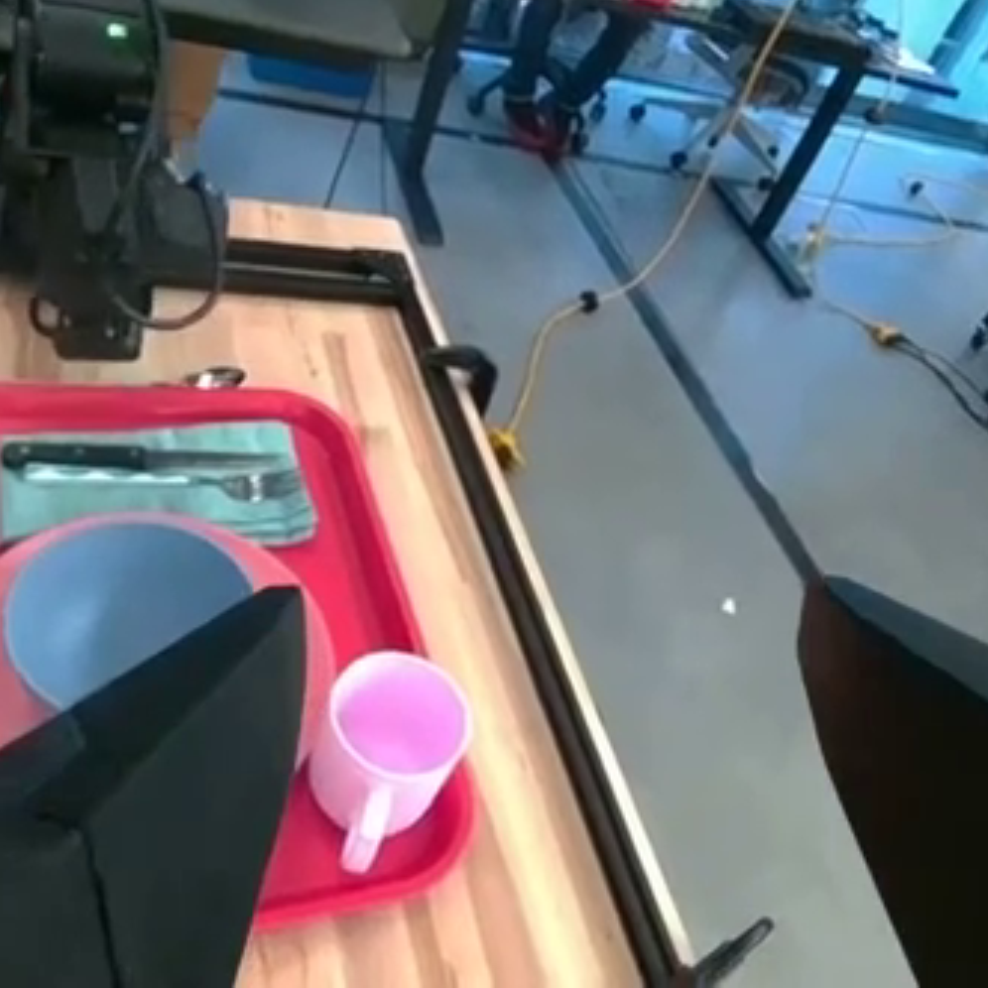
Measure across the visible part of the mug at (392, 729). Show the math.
Real size ≈ 10.9 cm
Edge pixels: (334, 819), (434, 665)
Size in the image = √((434 − 334)² + (819 − 665)²) = 184 px
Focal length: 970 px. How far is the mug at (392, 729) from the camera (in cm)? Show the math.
Depth = focal length × real size / size in the image = 970 × 10.9 / 184 = 57.5 cm
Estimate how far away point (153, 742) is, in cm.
6.8
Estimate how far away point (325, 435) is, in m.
0.847
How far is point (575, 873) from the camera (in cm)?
62.8
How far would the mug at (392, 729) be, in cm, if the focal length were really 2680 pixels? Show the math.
Depth = focal length × real size / size in the image = 2680 × 10.9 / 184 = 158.8 cm
